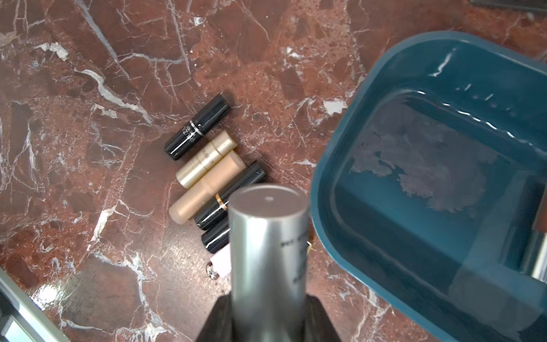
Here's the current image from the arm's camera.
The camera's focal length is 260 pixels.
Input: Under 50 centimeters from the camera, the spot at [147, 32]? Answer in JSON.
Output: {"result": true}
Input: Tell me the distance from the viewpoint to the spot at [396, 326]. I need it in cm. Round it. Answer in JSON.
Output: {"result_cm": 23}
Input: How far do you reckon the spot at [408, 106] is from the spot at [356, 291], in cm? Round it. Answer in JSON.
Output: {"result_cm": 16}
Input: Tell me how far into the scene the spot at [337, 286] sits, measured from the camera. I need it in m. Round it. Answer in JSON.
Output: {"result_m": 0.24}
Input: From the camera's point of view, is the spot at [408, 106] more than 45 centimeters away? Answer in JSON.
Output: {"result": false}
